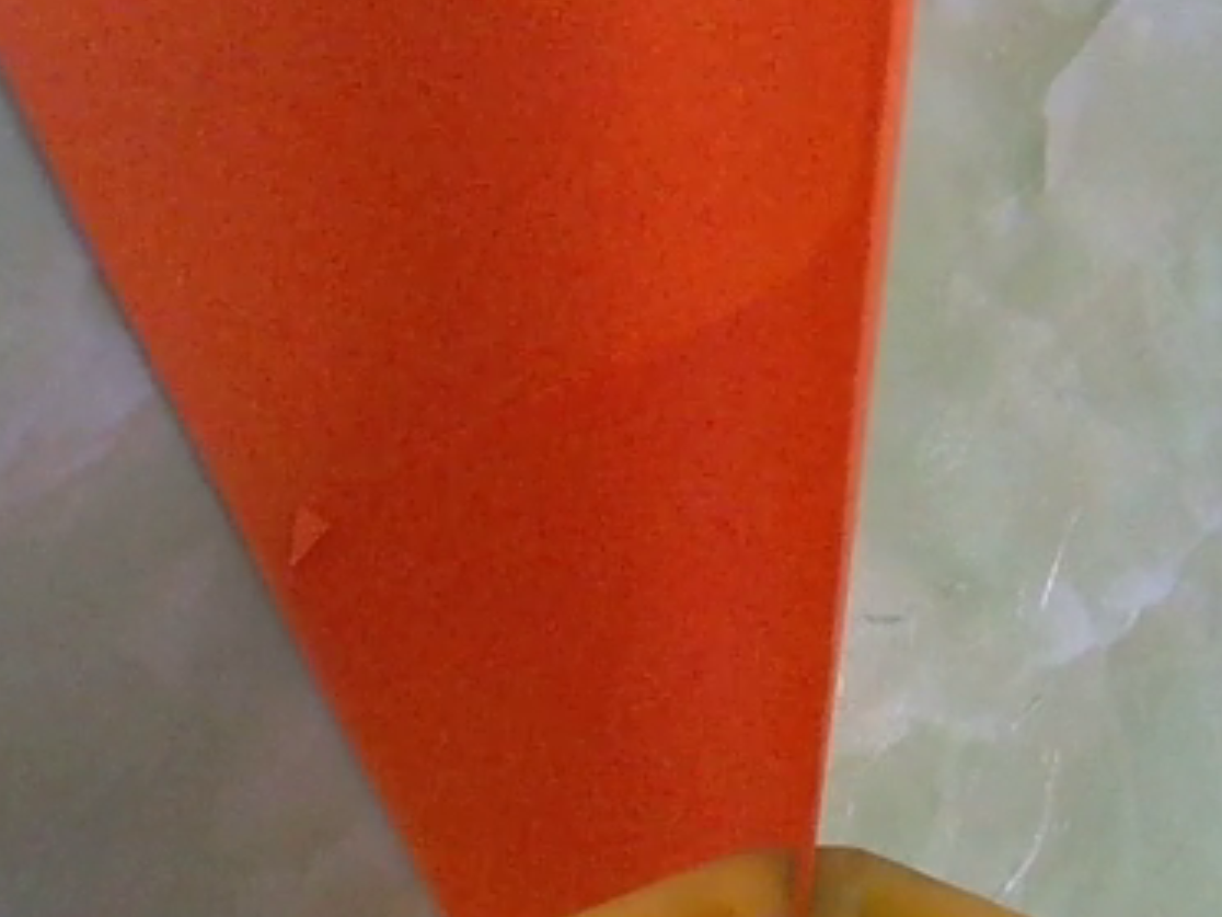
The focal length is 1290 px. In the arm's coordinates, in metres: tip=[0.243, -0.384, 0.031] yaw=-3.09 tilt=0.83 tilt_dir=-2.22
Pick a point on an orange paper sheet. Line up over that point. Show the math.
Orange paper sheet: at (441, 4)
Going straight down, the gripper lands at: (687, 799)
Offset right in the picture ≈ -0.024 m
Offset up in the picture ≈ 0.062 m
Picture right, in the arm's axes = (cos(yaw), sin(yaw)) = (cos(-3.09), sin(-3.09)) = (-0.999, -0.052)
Picture up, in the arm's axes = (-sin(yaw), cos(yaw)) = (0.052, -0.999)
Move = offset right × picture right + offset up × picture up = -0.024 × (-0.999, -0.052) + 0.062 × (0.052, -0.999) = (0.027, -0.061) m
New position = tip + move = (0.243, -0.384) + (0.027, -0.061) = (0.270, -0.445) m
Distance to move = √(0.027² + (-0.061)²) = 0.067 m
Already lined up (within 0.02 m)? 0.067 ≥ 0.02, so no
